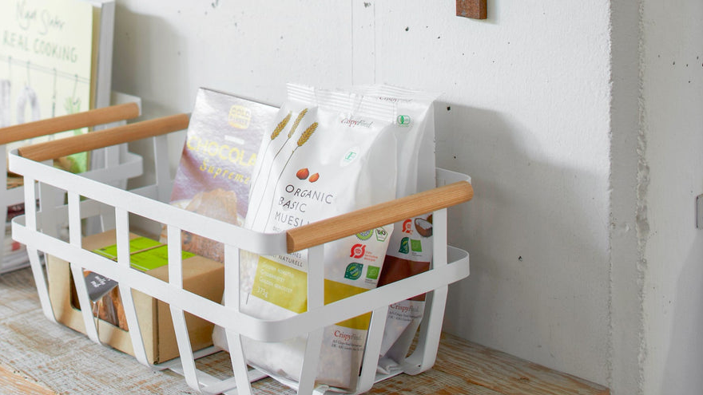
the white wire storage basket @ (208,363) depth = 1.41 m
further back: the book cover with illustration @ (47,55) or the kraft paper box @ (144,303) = the book cover with illustration
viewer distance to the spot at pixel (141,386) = 1.37 m
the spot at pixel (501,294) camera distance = 1.40 m
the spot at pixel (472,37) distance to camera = 1.37 m
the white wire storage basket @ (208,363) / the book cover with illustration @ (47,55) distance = 0.44 m
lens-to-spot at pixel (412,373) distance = 1.38 m
